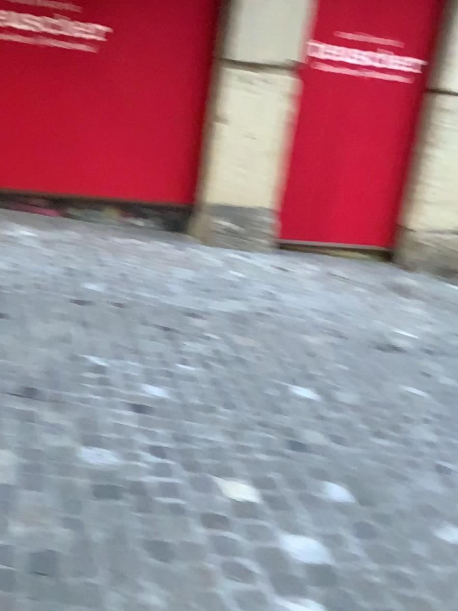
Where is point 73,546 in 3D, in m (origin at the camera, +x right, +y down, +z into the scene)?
(-0.41, 0.63, 2.19)

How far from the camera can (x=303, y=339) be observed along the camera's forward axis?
432 cm

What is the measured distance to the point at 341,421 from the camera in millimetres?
3418

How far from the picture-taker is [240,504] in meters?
2.61

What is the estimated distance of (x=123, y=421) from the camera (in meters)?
2.99

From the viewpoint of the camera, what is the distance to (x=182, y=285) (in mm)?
4818

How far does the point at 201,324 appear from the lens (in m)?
4.23

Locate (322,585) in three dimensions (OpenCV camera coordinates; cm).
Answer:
(25, 75, 228)

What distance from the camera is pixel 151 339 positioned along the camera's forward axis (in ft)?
12.7

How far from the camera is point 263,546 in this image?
241 cm

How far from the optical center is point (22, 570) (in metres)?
2.04
